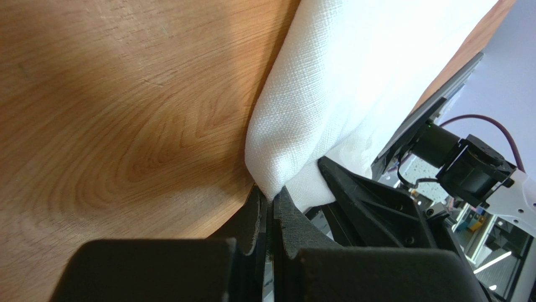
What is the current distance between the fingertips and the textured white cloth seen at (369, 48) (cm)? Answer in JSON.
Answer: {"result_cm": 9.2}
